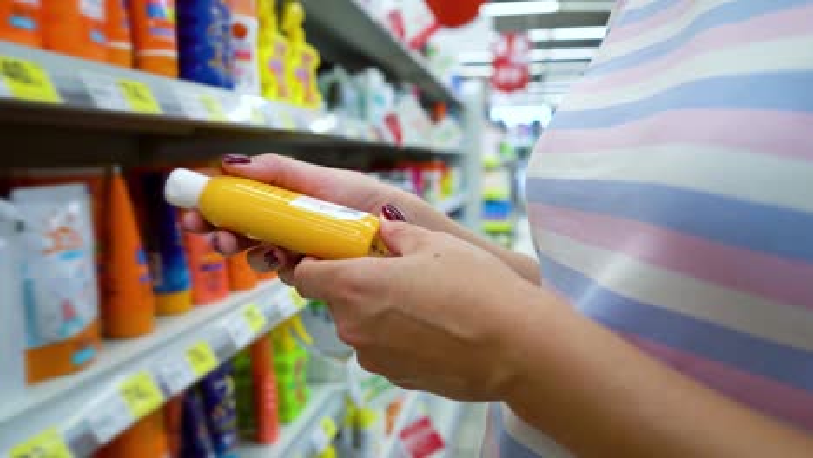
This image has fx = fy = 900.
the yellow price tag located at x=141, y=394 further than 160 centimeters from cam
Reply YES or NO.
=> NO
the orange bottle located at x=125, y=269 further than 50 centimeters from cam
Reply YES or NO.
=> YES
the refill pouch located at x=58, y=280 further than 200 centimeters from cam
Reply YES or NO.
=> NO
